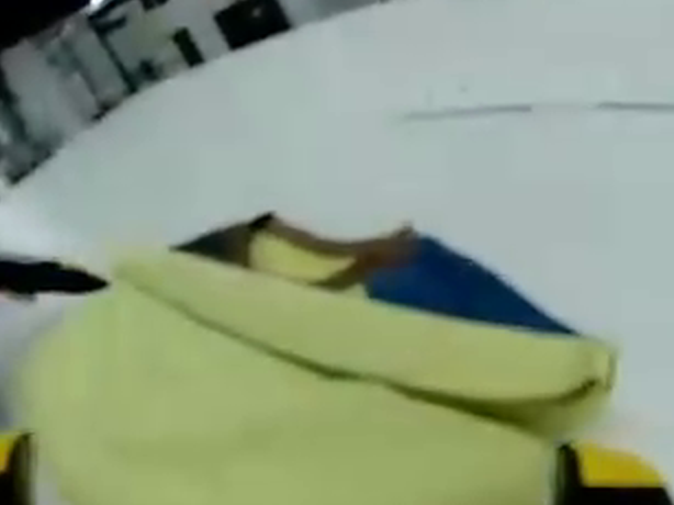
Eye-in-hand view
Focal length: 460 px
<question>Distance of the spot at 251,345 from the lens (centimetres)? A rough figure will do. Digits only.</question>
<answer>24</answer>
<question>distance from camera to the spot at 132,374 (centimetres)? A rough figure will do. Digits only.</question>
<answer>26</answer>
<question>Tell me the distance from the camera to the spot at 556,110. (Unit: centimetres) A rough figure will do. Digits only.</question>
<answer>30</answer>
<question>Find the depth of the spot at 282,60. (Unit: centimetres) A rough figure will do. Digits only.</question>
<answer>85</answer>
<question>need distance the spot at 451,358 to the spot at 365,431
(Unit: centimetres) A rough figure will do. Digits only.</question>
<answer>4</answer>
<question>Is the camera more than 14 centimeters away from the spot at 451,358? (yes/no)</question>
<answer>yes</answer>
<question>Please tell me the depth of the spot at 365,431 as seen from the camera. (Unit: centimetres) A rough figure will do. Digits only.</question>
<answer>17</answer>
